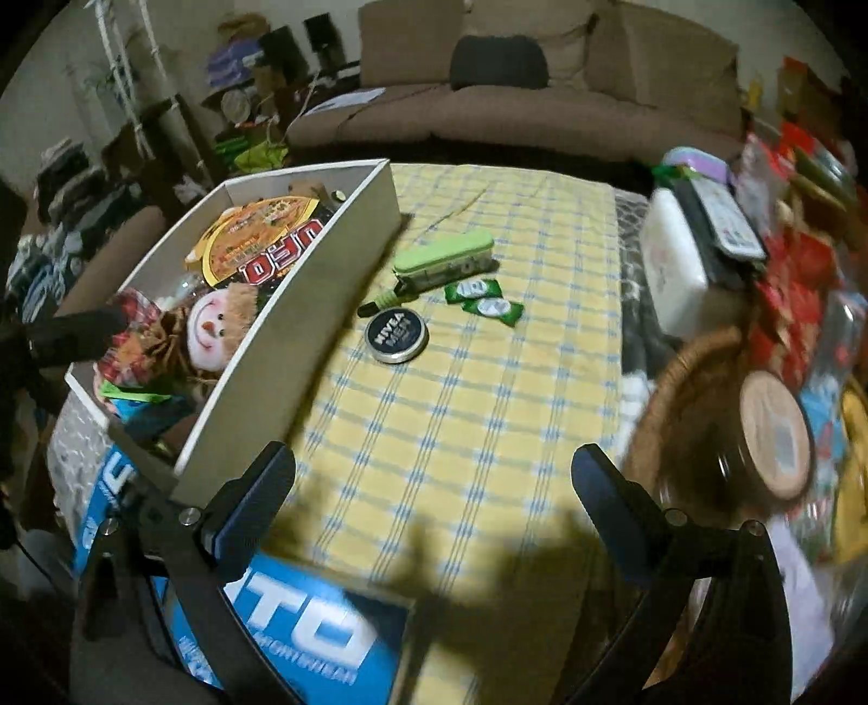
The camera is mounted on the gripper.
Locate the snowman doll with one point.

(212, 331)

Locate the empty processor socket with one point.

Not in frame.

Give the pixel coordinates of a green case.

(441, 254)

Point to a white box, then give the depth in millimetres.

(302, 303), 266 millimeters

